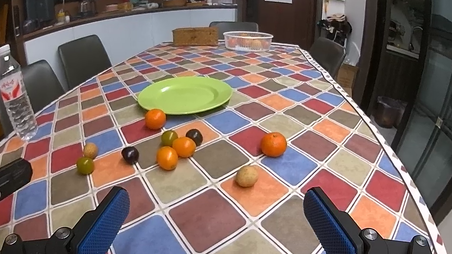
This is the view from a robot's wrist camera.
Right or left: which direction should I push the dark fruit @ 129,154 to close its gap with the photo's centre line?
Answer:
Right
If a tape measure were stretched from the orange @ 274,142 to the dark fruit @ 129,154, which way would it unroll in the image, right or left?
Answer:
Left
